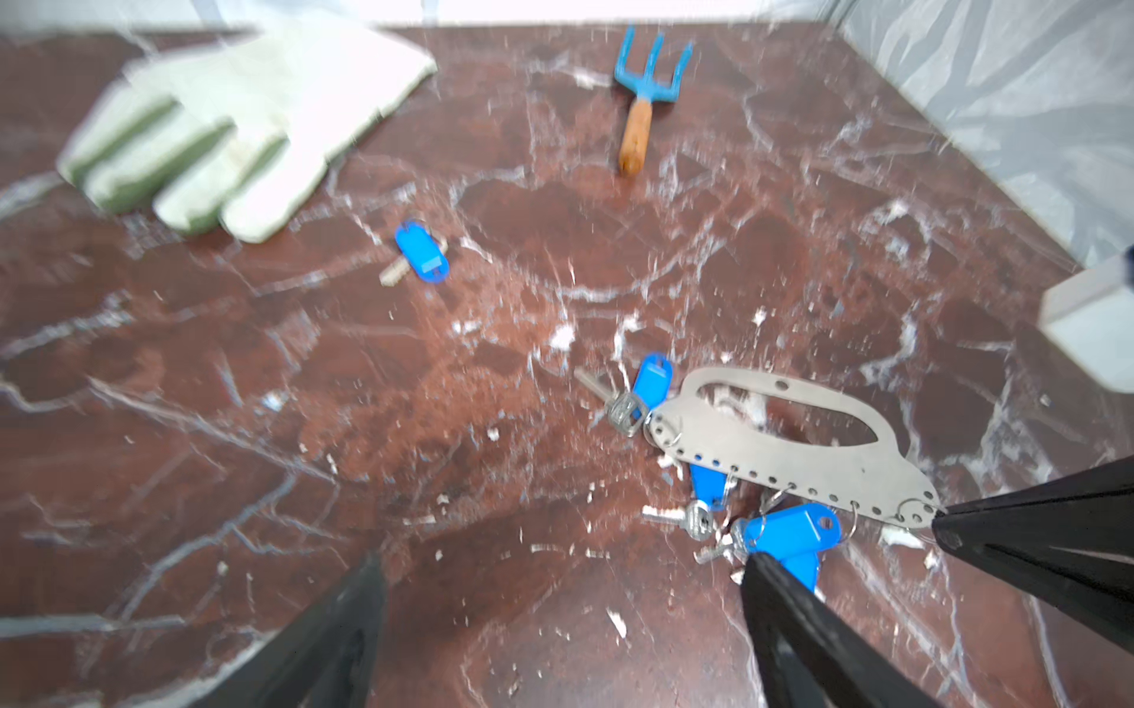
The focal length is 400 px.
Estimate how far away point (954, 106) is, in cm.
53.0
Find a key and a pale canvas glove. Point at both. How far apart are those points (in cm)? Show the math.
Key: pixel (628, 411), depth ≈ 25.7 cm
Pale canvas glove: pixel (222, 126), depth ≈ 28.1 cm
Difference in the image plane ≈ 33.9 cm
Depth difference = 28.1 - 25.7 = 2.4 cm
Straight-line distance = √(difference in the image plane² + depth difference²) = √(33.9² + 2.4²) = 34.0 cm
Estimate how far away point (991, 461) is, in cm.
28.7
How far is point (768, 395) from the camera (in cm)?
28.1
